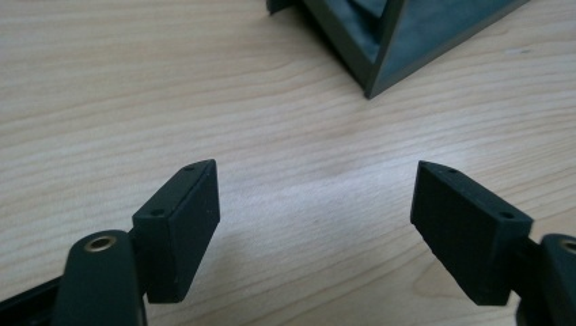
Q: how far away is the spot at (59, 68) from the camera in this shot
1) 3.4 inches
2) 1.0 inches
3) 1.8 inches
4) 6.2 inches
A: 4
Q: What is the depth value of the spot at (110, 163)?
1) 5.2 inches
2) 2.5 inches
A: 1
Q: Any idea how far the spot at (340, 71) is from the spot at (110, 163)?
1) 5.0 inches
2) 16.7 inches
3) 7.5 inches
4) 11.2 inches
A: 1
